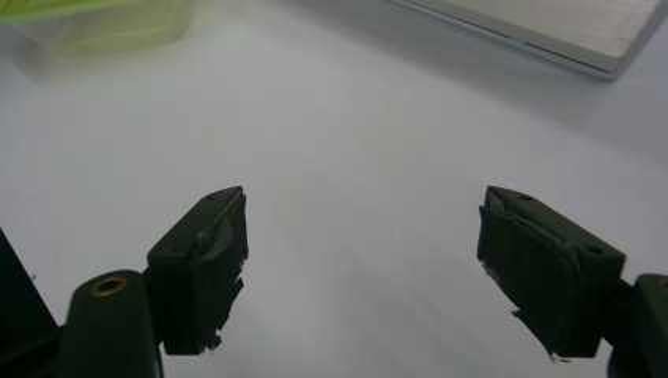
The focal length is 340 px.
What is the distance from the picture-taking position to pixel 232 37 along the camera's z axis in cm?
27.5

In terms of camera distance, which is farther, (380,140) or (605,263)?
(380,140)

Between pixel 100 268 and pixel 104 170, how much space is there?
6.9 cm

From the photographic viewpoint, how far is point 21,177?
234 mm

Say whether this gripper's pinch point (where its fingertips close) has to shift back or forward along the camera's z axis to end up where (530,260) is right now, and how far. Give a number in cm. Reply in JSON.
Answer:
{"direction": "back", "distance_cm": 3.6}

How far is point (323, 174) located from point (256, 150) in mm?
48

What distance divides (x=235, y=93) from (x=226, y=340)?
163mm

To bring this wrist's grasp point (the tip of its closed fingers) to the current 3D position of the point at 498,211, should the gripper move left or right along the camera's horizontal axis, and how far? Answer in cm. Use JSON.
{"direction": "right", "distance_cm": 3.5}

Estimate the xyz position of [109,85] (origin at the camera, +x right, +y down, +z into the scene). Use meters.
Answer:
(-0.176, -0.081, 0.268)

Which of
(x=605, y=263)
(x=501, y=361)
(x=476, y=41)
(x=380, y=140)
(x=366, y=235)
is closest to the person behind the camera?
(x=605, y=263)

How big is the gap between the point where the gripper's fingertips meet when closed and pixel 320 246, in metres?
0.073

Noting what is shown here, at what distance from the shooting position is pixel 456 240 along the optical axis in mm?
170

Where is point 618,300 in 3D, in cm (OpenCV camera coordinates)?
(5.4, 2.1, 6.4)

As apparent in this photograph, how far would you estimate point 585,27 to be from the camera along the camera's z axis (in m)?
0.204

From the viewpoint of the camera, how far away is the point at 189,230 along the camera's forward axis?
7.5 centimetres

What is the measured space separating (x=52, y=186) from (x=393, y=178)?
22.3 cm

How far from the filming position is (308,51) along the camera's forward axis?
25.4 centimetres

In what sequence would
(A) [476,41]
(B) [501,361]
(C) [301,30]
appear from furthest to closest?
(C) [301,30]
(A) [476,41]
(B) [501,361]

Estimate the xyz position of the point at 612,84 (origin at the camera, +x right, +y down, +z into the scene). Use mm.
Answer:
(163, -61, 199)

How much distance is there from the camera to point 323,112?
223 mm

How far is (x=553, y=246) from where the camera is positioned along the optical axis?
7.0 centimetres

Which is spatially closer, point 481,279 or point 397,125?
point 481,279

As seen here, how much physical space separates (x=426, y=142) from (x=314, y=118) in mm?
72

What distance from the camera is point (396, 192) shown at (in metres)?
0.188

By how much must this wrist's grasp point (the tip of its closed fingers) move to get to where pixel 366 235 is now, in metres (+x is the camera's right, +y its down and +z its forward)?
(0.008, 0.018, 0.066)

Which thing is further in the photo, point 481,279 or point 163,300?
point 481,279

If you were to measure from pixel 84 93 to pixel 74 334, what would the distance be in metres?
0.282
